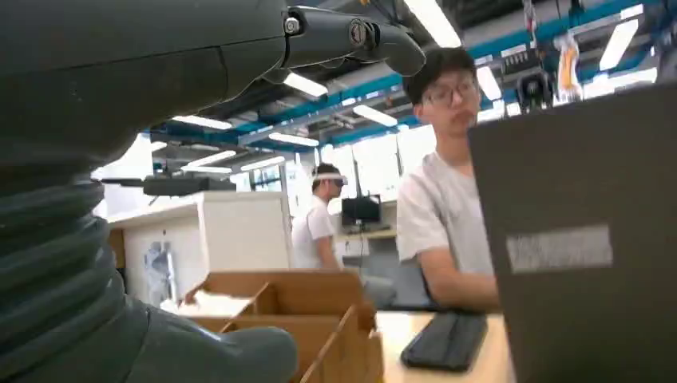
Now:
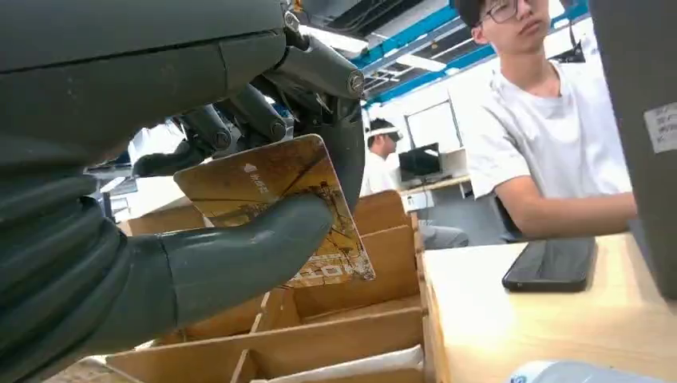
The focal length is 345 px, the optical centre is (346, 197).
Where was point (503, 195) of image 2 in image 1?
[424, 262]
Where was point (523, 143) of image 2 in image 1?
[446, 216]
